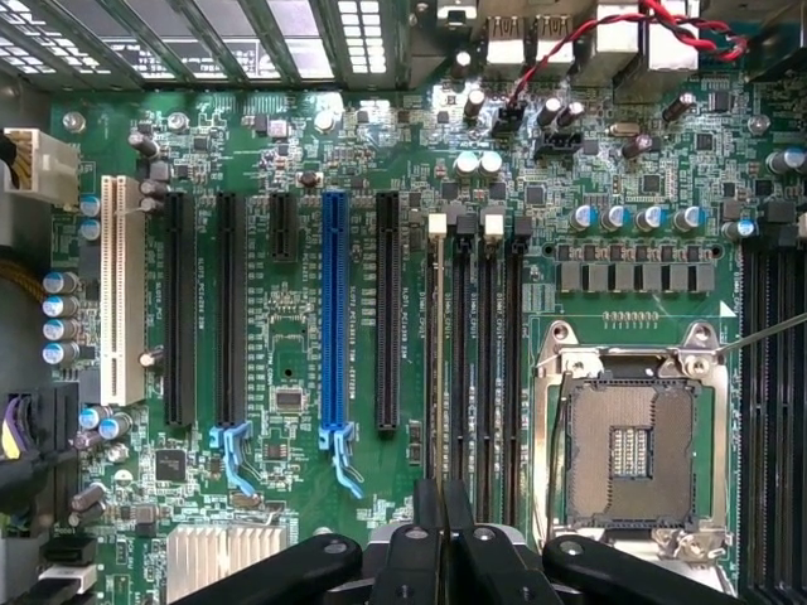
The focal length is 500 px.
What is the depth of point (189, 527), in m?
0.195
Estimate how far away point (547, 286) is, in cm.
19.7
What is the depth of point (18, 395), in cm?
17.6
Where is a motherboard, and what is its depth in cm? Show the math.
Position in the image: (605, 327)
Edge pixels: (45, 350), (740, 325)
Size in pixels = √((740 − 45)² + (350 − 325)²) = 695 px
Actual size ≈ 27.3 cm
Depth = focal length × actual size ÷ size in pixels = 500 × 27.3 ÷ 695 = 19.6 cm
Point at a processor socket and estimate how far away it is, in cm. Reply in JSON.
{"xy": [628, 448], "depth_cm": 19.5}
